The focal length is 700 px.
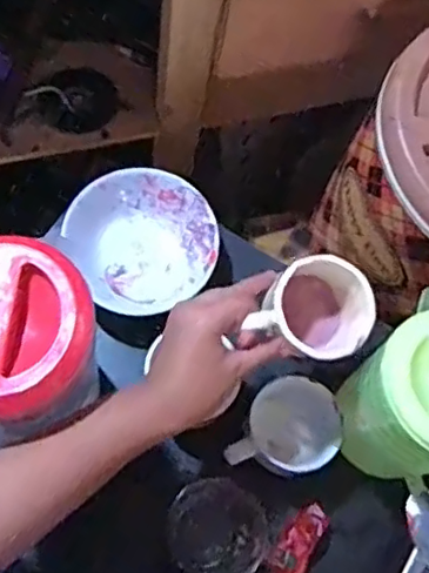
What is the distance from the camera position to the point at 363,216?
0.686m

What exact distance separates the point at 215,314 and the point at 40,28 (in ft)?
1.431

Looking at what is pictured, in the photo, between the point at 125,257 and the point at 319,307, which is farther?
the point at 125,257

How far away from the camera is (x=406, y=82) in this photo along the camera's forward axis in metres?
0.611

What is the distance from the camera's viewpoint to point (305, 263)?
0.559m

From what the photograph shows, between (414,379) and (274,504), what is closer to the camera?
(414,379)

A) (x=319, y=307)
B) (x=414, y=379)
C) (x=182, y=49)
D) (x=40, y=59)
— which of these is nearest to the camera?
(x=414, y=379)

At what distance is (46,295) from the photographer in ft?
1.613

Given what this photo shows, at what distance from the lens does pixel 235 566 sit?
2.128 ft

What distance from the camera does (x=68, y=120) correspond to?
84.8 cm

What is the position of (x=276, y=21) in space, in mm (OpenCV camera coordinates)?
(65, -272, 700)

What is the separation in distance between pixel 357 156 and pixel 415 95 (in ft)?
0.286

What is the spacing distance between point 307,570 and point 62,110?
22.12 inches

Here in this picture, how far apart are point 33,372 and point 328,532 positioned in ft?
1.094

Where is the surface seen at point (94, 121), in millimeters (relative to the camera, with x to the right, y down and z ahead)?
(-153, -211, 867)

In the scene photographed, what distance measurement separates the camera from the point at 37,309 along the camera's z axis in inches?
19.36

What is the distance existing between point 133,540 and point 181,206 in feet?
1.048

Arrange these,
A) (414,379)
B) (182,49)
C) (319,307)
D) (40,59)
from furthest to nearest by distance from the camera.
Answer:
1. (40,59)
2. (182,49)
3. (319,307)
4. (414,379)

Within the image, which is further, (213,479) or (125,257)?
(125,257)

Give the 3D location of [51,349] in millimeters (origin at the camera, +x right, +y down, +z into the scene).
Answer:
(-111, 42, 474)

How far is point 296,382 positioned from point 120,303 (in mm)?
194

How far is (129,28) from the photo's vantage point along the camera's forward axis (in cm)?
83.0

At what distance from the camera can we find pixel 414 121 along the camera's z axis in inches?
23.51
